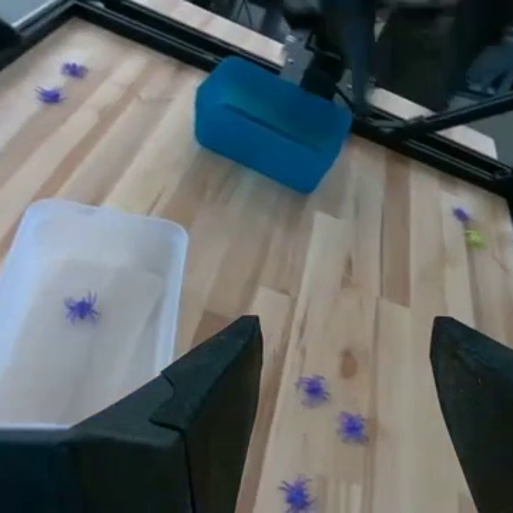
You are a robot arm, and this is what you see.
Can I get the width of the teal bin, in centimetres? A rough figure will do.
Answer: 18
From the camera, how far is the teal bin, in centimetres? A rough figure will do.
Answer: 54
